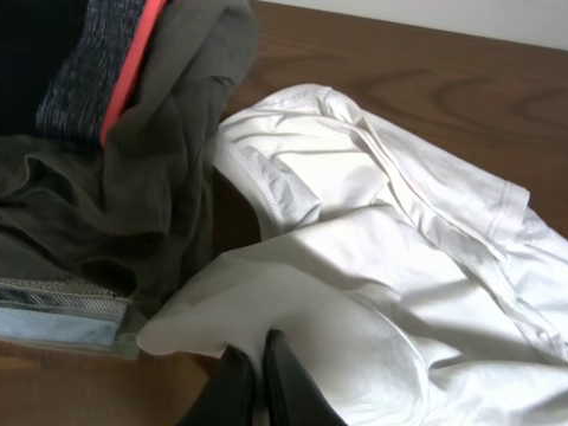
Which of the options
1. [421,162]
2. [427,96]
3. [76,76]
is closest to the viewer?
[76,76]

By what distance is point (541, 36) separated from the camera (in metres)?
0.500

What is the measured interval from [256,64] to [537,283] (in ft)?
1.061

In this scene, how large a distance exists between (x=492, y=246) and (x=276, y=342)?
309 millimetres

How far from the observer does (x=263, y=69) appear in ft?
1.226

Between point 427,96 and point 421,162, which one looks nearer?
point 421,162

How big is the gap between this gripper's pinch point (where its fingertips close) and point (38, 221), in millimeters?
166

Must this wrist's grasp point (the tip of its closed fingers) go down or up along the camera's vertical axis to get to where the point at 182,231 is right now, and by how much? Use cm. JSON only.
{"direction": "up", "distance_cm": 2.3}

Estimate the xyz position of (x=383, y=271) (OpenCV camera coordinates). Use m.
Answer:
(0.069, 0.041, 0.274)

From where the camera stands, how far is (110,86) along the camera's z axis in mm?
220

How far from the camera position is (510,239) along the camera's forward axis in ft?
1.165

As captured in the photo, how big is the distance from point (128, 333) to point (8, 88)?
0.531 ft

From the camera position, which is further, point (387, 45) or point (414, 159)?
point (387, 45)

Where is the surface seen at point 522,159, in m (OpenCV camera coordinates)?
(0.257, -0.058, 0.428)

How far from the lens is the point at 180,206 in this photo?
22.7cm

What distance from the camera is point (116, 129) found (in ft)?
0.692

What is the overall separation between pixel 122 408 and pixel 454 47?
50.0 centimetres

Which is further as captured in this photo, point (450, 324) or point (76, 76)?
point (450, 324)

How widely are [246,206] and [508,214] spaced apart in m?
0.240

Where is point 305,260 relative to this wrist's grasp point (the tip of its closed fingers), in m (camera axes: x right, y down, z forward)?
(0.020, -0.003, 0.155)

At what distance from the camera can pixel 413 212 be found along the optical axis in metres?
0.328

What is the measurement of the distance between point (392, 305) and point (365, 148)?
14.1 cm

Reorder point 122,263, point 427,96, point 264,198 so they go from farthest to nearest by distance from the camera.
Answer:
point 427,96
point 264,198
point 122,263

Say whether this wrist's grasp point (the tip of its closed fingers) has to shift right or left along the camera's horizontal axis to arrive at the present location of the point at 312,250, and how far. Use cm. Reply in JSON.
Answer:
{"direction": "right", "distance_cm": 2.5}

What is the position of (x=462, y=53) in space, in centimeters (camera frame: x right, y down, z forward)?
(21.1, -18.9, 46.7)

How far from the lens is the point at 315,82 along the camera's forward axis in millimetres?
386

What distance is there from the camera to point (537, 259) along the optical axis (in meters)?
0.355
